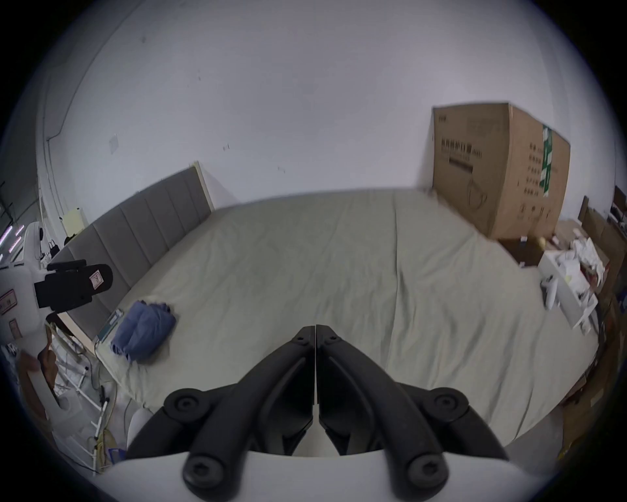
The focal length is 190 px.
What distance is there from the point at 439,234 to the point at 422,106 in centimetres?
77.7

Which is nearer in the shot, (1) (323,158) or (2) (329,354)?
(2) (329,354)

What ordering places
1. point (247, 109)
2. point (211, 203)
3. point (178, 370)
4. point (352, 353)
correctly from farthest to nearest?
point (211, 203), point (247, 109), point (178, 370), point (352, 353)

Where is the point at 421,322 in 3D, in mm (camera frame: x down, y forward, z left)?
(144, 320, -220)

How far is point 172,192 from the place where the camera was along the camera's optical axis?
0.841 metres

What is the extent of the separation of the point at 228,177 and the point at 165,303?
928 millimetres

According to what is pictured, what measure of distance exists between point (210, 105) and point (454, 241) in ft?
4.775

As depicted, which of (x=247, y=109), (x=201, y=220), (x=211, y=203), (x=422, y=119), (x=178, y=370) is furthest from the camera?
(x=211, y=203)

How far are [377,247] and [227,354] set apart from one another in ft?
1.624

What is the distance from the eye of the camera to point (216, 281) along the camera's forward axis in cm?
52.9

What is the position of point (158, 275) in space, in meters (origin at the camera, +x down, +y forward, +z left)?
(0.104, 0.612, 0.665)

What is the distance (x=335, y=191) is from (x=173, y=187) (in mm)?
969

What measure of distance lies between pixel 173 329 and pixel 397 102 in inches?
53.33

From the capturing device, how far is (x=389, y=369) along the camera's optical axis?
0.261m

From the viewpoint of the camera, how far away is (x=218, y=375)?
0.935ft

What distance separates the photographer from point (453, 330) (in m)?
0.284

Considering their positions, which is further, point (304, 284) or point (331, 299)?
point (304, 284)

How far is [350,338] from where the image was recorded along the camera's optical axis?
328mm

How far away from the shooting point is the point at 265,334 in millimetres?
361

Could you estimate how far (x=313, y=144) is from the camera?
0.937 m

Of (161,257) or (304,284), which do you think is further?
(161,257)

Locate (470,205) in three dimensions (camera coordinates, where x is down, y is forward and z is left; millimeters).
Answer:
(-196, 584, -664)

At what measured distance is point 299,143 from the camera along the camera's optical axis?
942 millimetres
